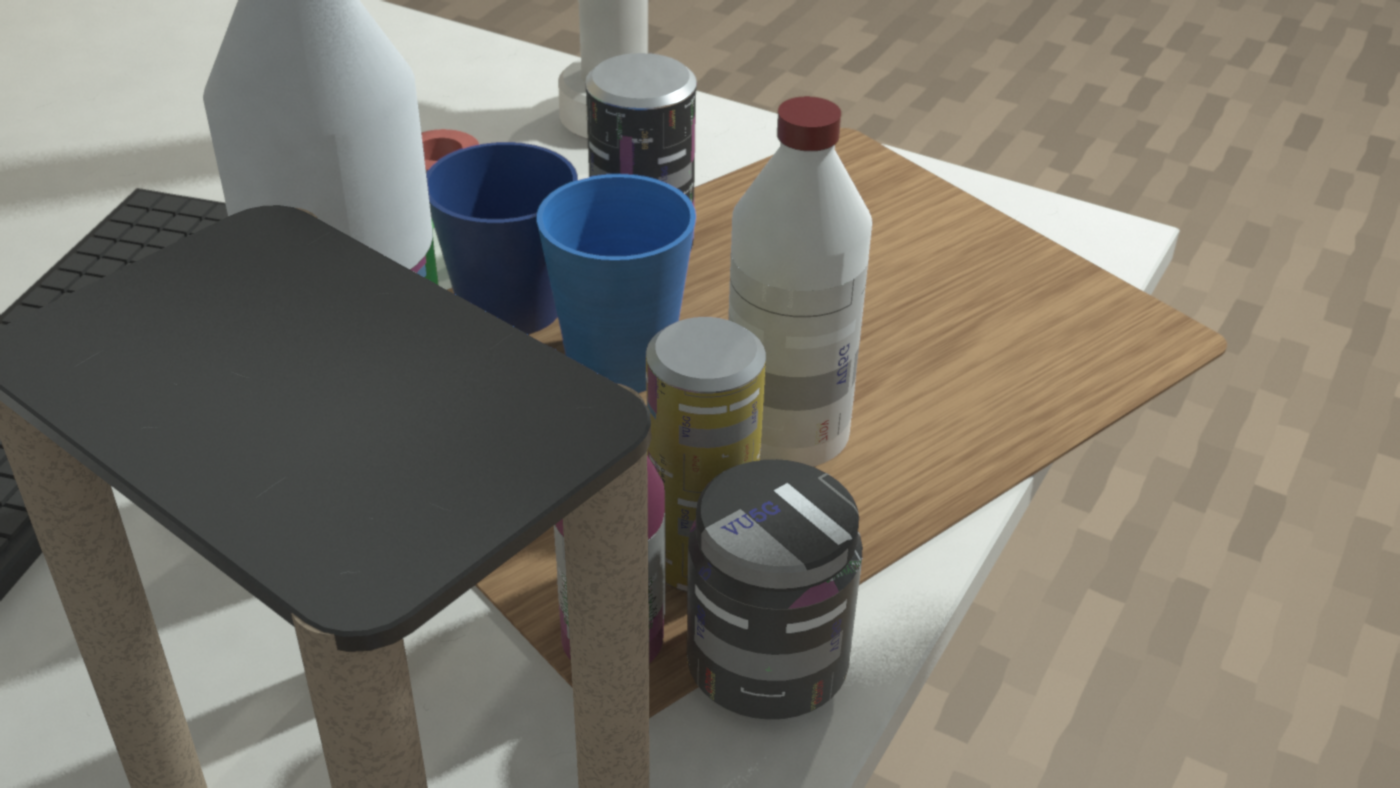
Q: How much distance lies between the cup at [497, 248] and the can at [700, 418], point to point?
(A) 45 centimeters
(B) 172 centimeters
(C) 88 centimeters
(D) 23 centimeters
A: D
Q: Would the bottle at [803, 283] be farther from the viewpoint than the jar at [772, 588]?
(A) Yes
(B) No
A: A
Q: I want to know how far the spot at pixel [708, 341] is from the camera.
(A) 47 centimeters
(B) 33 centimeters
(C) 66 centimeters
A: C
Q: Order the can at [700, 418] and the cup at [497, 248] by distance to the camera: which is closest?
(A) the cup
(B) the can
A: B
